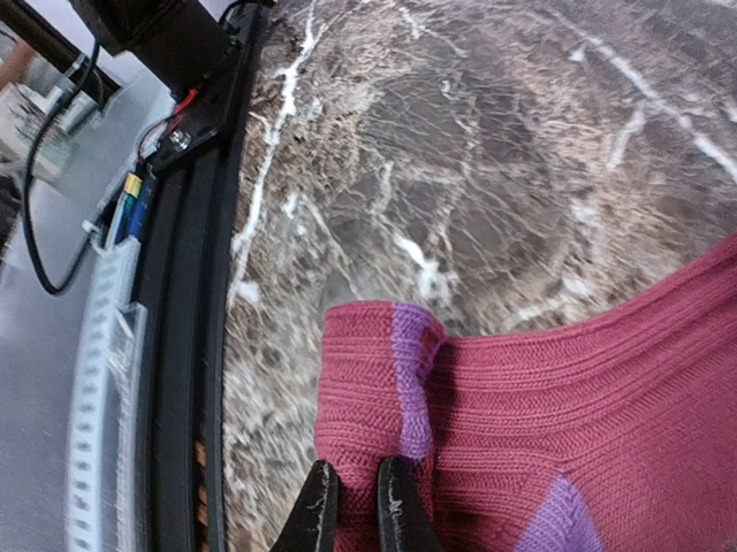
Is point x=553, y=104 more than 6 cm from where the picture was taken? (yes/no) yes
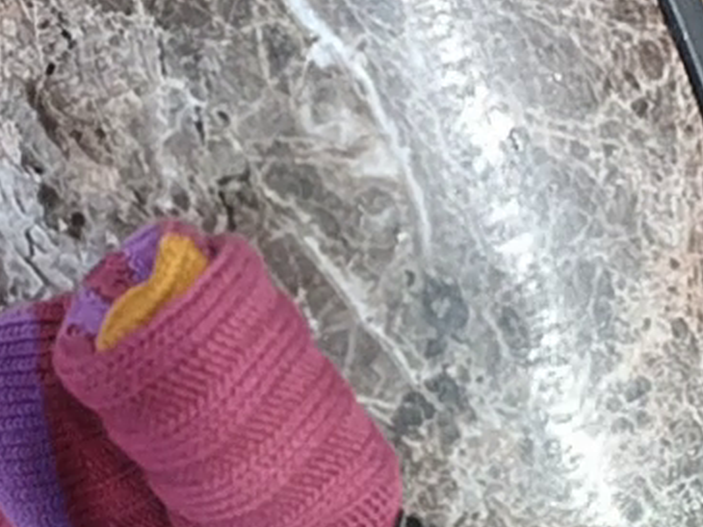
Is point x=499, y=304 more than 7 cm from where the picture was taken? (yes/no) yes
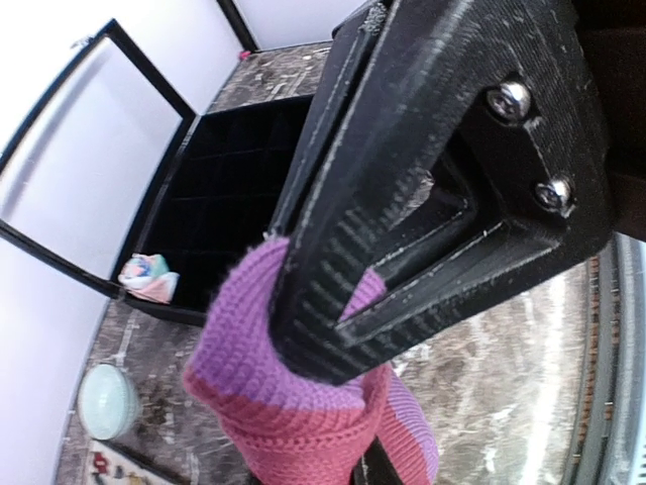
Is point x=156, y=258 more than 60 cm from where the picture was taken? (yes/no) no
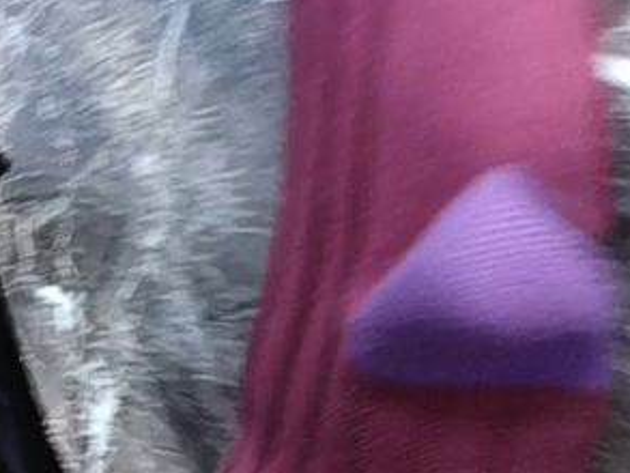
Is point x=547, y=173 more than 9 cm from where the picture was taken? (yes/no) yes
